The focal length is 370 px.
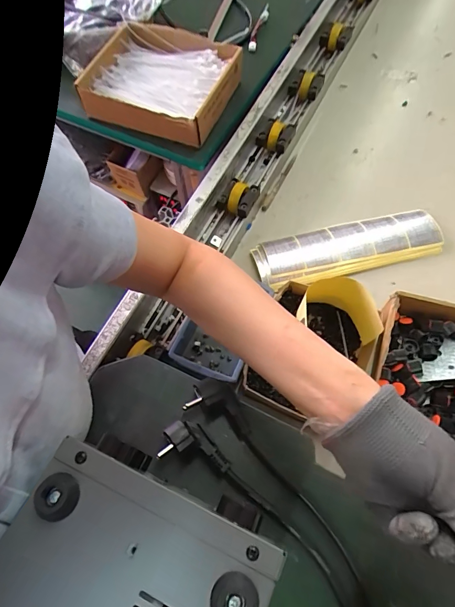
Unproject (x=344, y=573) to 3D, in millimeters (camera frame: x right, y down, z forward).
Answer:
(105, 243, 337)

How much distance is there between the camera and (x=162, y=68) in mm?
630

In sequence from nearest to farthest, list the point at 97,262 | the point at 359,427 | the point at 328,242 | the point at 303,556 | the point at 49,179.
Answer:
the point at 49,179
the point at 359,427
the point at 97,262
the point at 303,556
the point at 328,242

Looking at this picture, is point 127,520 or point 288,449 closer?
point 127,520

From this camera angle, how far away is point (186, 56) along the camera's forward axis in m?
0.638

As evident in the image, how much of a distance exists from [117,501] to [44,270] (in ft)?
0.500

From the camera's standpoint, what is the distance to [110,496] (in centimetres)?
22.8

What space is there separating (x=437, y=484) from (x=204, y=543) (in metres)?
0.142

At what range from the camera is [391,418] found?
0.786ft

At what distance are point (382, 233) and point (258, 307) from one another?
0.360 meters

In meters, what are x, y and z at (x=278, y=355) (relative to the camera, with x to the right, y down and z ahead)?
(0.040, 0.041, 0.299)

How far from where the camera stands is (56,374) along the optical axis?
281mm

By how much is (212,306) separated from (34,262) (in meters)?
0.153

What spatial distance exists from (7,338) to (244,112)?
0.556 m

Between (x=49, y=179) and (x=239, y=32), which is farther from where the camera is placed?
(x=239, y=32)

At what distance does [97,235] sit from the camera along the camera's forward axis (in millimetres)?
273

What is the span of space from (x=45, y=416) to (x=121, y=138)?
0.501 metres

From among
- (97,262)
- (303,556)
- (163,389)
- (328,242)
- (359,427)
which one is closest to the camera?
(359,427)

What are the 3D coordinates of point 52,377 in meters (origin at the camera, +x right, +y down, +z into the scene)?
(-0.128, 0.054, 0.274)

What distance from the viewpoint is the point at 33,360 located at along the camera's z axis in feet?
0.823

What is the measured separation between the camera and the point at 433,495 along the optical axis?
0.734 feet

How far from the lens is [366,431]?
242 mm

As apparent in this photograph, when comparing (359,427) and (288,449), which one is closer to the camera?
(359,427)
